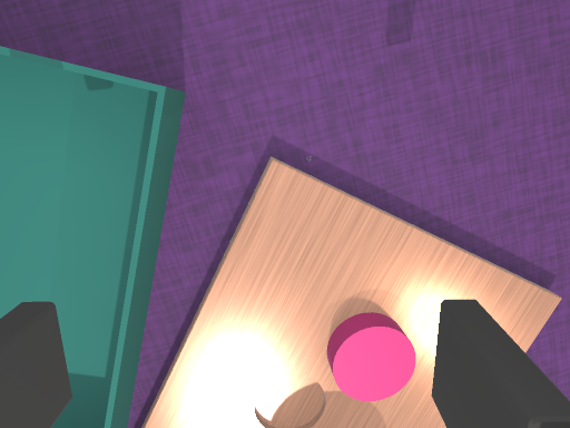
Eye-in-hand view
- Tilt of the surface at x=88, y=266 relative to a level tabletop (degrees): 0
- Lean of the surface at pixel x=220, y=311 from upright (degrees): 90
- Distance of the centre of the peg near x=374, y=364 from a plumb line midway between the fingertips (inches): 2.8
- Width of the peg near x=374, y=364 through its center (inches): 1.4
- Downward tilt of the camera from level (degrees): 74
